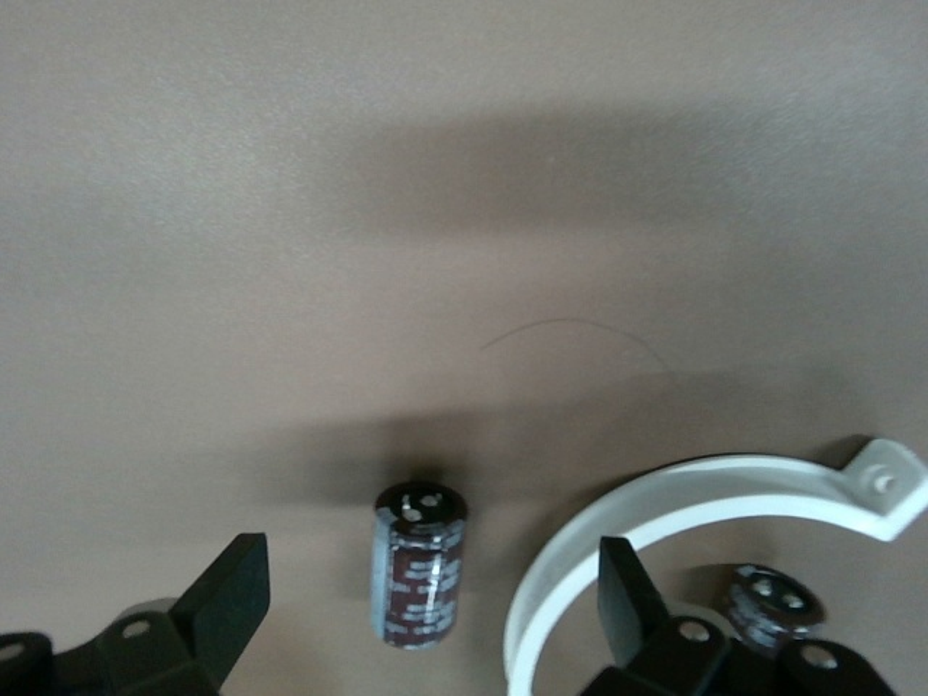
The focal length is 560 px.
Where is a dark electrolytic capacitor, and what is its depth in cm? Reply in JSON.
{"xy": [421, 515], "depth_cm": 17.6}
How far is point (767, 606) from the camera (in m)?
0.190
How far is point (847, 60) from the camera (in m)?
0.156
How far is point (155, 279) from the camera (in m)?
0.171
